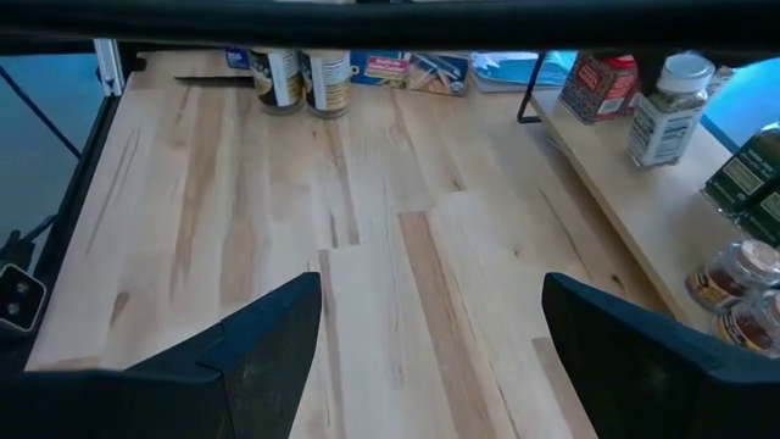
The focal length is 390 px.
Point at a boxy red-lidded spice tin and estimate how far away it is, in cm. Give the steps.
Pixel: (600, 84)
Edges: (569, 73), (625, 97)
Apparent span = sqrt((625 - 569)**2 + (97 - 73)**2) = 61 px
Real span ~ 7.0 cm
Depth = focal length * real span / apparent span = 390 * 7.0 / 61 = 44.8 cm
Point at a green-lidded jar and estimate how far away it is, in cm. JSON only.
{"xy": [737, 187], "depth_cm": 38.0}
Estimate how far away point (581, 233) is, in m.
0.43
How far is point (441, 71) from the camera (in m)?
0.55
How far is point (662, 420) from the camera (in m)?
0.07
